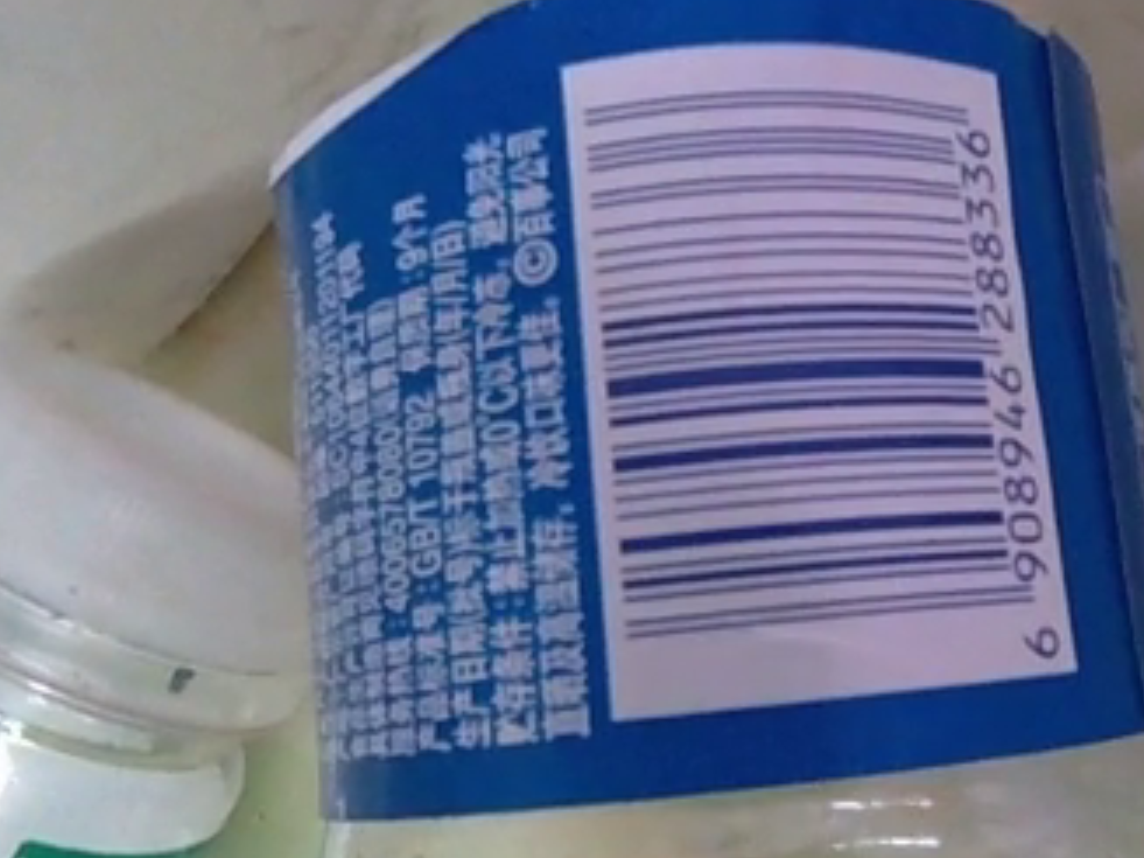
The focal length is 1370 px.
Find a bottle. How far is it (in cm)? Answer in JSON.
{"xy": [743, 607], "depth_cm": 6.4}
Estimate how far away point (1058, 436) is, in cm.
7.2
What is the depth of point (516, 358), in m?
0.068
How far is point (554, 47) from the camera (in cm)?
6.9
